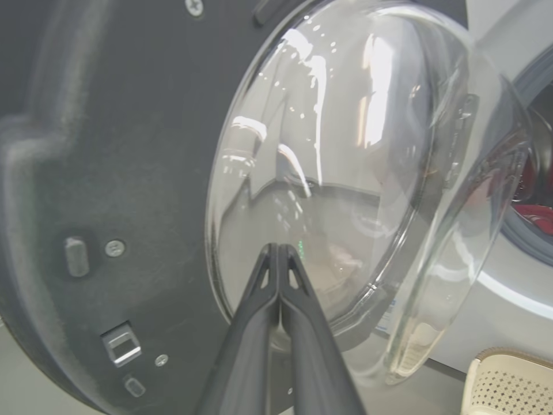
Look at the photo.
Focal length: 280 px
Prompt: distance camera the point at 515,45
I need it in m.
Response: 0.334 m

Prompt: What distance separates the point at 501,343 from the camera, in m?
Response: 0.466 m

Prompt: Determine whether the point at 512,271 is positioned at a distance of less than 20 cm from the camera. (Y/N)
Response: N

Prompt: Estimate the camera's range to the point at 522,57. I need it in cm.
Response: 33.6 cm

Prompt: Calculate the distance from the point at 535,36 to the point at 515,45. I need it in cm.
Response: 2.0 cm

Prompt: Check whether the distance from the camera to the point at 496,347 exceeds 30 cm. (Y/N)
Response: Y

